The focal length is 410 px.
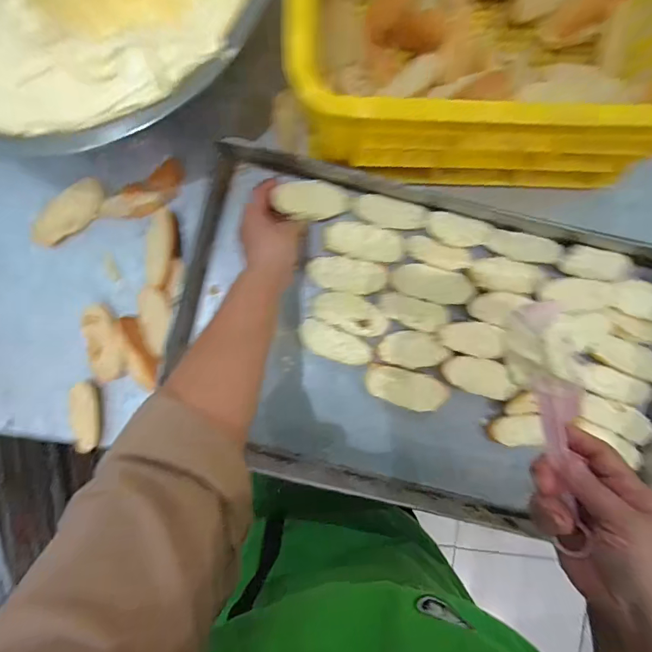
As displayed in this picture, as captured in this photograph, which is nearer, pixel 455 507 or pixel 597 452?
pixel 597 452

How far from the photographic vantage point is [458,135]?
0.39 metres

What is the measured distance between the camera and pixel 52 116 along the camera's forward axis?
361 millimetres

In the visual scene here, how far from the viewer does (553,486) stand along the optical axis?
1.009 feet

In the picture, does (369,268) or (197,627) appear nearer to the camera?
(197,627)

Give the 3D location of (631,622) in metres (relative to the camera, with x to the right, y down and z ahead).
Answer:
(0.202, 0.197, 0.270)

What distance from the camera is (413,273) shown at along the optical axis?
1.678 feet

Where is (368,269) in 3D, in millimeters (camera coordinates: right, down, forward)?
(53, -70, 509)

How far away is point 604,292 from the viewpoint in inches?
20.10

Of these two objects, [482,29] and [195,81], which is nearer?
[195,81]

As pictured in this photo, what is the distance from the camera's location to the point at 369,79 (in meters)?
0.49

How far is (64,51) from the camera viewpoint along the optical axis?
0.34 meters

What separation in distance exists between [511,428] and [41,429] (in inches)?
23.85

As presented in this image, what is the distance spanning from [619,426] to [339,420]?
353 millimetres

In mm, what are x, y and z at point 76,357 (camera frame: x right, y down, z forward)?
(-330, 41, 540)

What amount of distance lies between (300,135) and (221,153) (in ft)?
0.36

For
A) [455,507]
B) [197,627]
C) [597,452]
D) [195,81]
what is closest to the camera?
[197,627]

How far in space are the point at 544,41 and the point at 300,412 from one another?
0.56 m

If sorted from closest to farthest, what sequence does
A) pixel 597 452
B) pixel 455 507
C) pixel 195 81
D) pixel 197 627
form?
pixel 197 627 → pixel 597 452 → pixel 195 81 → pixel 455 507

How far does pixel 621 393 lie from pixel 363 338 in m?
0.33

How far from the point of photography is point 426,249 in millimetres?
514

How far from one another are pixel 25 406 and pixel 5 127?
351 millimetres

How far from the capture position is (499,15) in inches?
19.92
